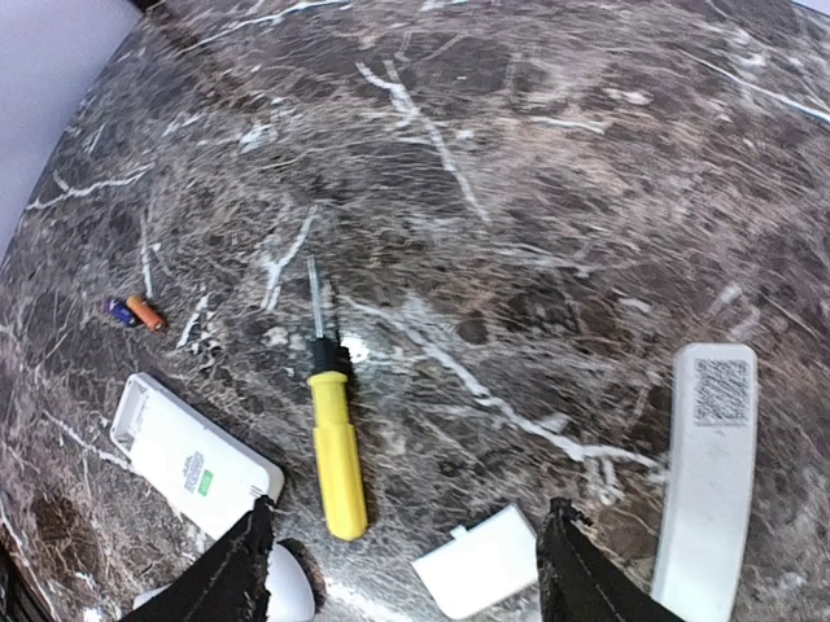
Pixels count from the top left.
- Is the QR-code remote located at 721,381 located at a straight-line distance of at most 6.1 centimeters from the gripper's fingertips?
- No.
- Determine whether the screwdriver located at 335,441 lies to the right or left of the gripper in image coordinates.
- Left.
- Would the fingertips go beyond being level with the screwdriver located at 335,441 if the gripper moved 6.6 centimeters the way it points?
- No.
